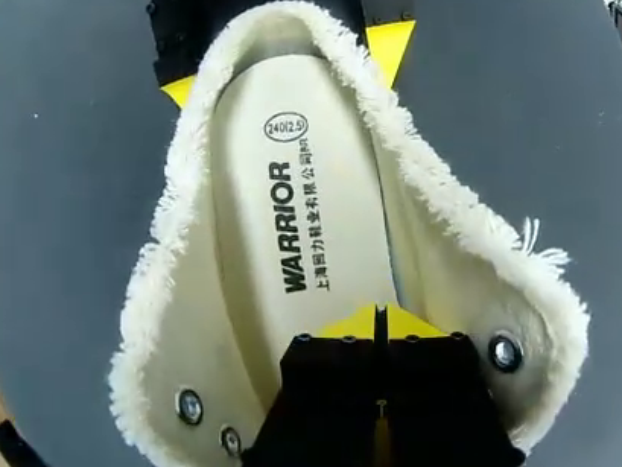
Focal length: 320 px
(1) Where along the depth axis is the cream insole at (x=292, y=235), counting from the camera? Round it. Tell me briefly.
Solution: 12 cm from the camera.
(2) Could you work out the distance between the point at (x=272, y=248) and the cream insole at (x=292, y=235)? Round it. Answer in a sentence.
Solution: The distance is about 1 cm.
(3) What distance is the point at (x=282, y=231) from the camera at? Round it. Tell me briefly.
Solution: 12 cm from the camera.
